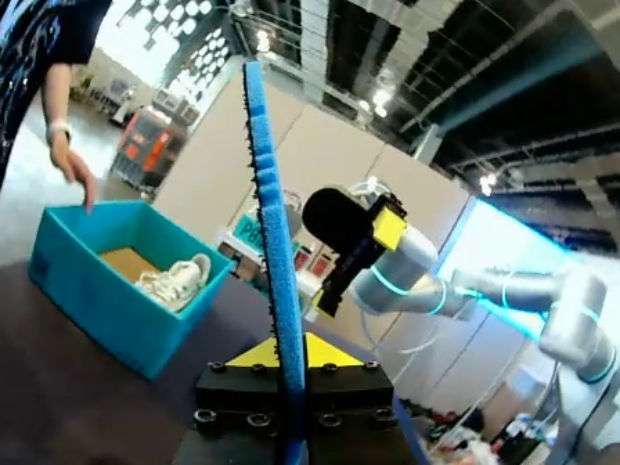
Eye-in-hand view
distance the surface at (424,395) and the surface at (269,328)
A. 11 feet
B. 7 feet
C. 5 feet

B

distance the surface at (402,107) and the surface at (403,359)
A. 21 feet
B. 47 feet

A

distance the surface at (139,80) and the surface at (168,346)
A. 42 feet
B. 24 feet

B

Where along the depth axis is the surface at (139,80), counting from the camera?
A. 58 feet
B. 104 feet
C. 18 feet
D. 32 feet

C

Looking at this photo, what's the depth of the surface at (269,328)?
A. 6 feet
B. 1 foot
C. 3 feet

C

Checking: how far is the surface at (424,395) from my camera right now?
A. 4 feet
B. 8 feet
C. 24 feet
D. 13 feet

B

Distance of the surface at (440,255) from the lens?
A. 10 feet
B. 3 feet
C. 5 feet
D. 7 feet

D

